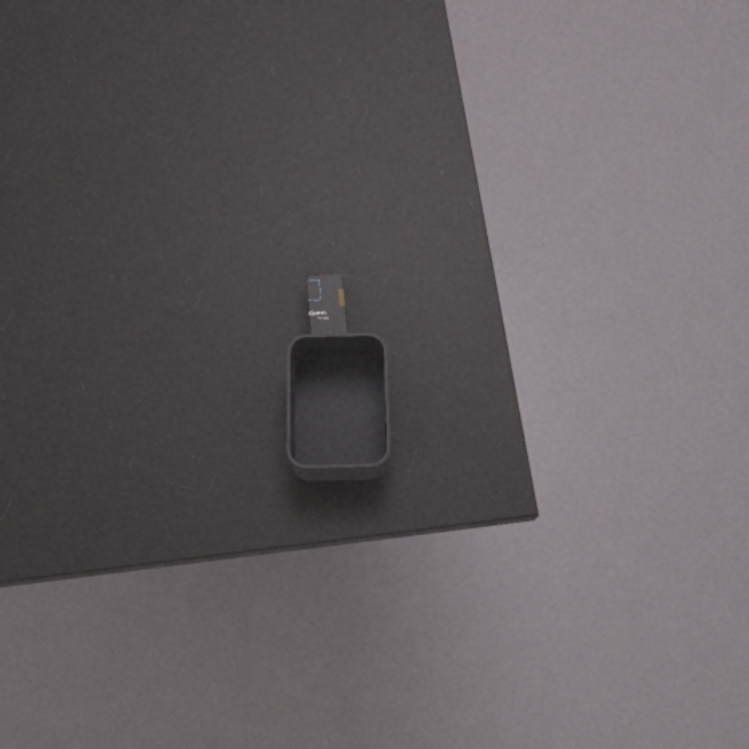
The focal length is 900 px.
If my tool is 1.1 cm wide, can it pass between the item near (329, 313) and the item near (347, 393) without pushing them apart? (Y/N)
N

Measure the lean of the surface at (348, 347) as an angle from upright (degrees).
0

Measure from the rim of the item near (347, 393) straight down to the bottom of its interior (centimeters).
5.1

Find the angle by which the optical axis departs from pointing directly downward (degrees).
19

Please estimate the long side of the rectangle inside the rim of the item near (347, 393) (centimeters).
12.0

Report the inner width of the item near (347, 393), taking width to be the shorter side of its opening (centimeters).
8.5

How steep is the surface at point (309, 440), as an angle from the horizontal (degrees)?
0

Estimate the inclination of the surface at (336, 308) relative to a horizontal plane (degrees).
0

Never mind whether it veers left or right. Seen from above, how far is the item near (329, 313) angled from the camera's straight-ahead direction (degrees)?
6

